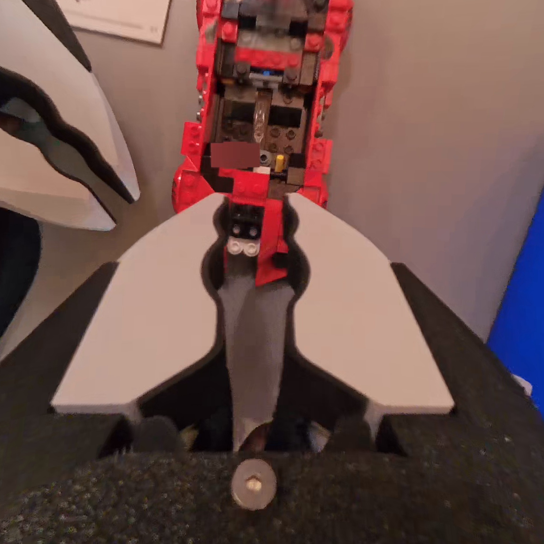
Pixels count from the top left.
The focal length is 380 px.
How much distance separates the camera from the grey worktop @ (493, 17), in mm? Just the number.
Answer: 185
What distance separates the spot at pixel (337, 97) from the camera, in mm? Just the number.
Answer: 190
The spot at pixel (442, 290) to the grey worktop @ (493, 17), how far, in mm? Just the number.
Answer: 145
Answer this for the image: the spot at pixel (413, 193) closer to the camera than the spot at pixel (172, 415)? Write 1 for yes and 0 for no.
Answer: 0
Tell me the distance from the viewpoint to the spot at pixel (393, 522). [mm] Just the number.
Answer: 52
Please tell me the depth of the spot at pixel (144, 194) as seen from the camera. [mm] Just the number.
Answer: 195
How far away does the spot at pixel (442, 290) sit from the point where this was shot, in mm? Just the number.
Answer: 207
